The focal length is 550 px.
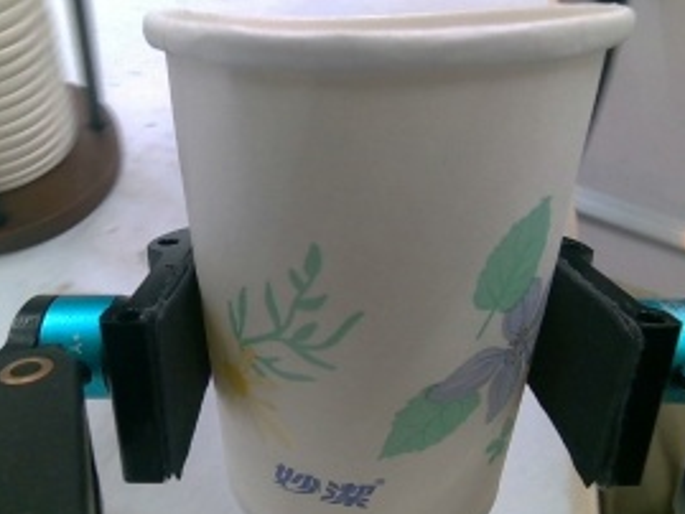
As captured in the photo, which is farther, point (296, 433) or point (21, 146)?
point (21, 146)

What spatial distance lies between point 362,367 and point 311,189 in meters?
0.024

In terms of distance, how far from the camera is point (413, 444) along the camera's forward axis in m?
0.074

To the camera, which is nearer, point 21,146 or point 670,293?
point 21,146

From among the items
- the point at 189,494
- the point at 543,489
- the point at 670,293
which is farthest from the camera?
the point at 670,293

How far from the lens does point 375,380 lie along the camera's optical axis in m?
0.068

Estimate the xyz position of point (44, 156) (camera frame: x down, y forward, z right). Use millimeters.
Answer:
(-39, 210, -117)

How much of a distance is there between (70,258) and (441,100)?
18.9 centimetres

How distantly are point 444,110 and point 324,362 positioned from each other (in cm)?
3.3

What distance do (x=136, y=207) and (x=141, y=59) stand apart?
0.370ft

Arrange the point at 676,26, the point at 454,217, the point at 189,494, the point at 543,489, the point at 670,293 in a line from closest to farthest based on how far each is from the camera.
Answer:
the point at 454,217
the point at 189,494
the point at 543,489
the point at 670,293
the point at 676,26

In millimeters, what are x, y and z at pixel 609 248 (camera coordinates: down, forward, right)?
(-17, 1067, 502)

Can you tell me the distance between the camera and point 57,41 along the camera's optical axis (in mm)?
198

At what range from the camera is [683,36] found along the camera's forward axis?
178.8 centimetres

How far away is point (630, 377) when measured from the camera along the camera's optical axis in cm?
6.7

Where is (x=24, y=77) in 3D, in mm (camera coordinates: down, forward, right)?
(-62, 184, -109)

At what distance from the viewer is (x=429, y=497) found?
0.081 metres

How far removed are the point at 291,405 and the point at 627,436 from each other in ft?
0.137

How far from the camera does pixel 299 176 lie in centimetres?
5.7

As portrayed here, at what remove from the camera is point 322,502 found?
80 mm

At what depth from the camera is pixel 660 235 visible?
3.638 ft

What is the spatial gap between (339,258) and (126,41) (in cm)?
29.7

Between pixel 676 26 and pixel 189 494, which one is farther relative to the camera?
pixel 676 26
